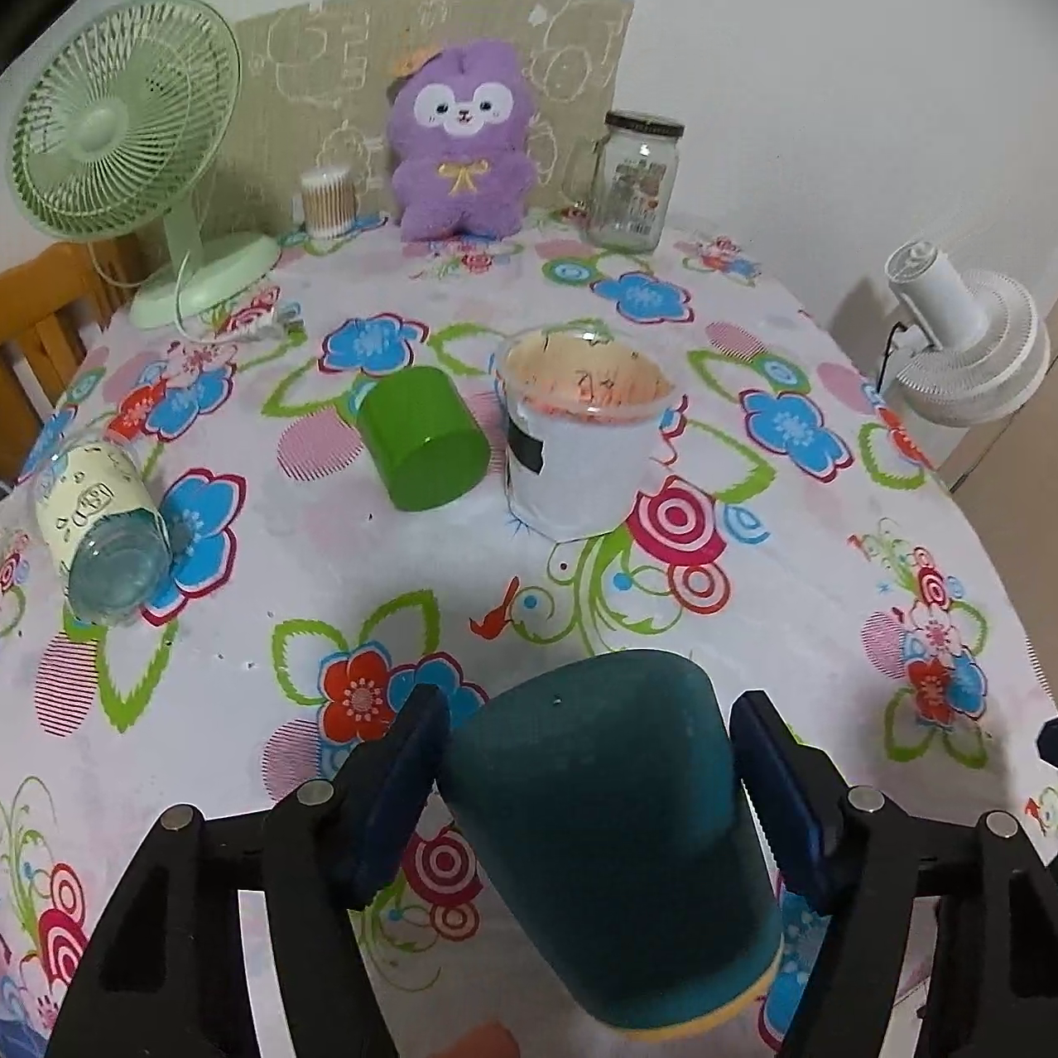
Between the teal cup at <608, 844> and the tub at <581, 455>, which is at greater depth? The more distant is the tub.
Before I do anything, I need to know how wide the tub at <581, 455> is. 6.1 centimeters
Estimate the real-world distance between the tipped cup at <425, 445> and the bench at <790, 576>. That's roughly 18.1 centimeters.
